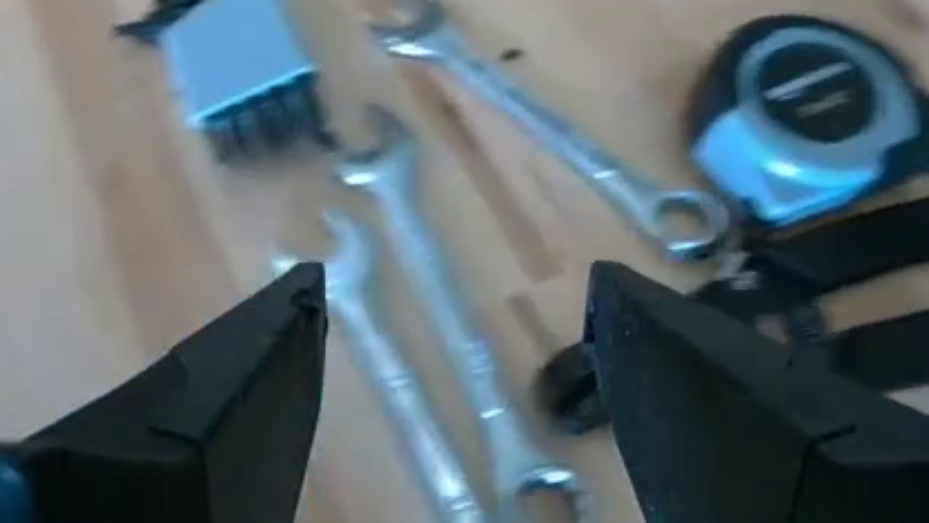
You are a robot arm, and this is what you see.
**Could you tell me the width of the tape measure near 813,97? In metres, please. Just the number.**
0.066

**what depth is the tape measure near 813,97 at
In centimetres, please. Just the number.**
20.8

